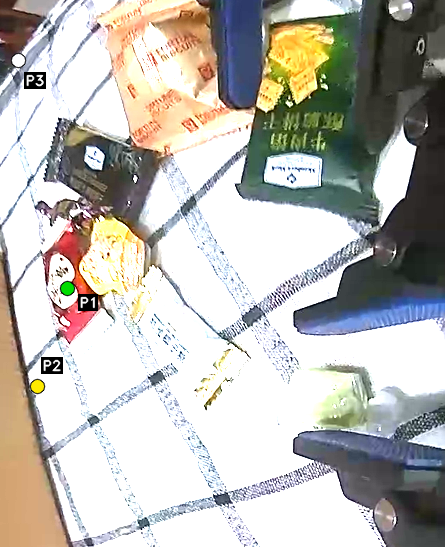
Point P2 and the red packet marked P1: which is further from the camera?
point P2
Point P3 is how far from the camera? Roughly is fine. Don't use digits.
thirty-three centimetres
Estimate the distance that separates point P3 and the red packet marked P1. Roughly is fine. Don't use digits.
twenty-seven centimetres
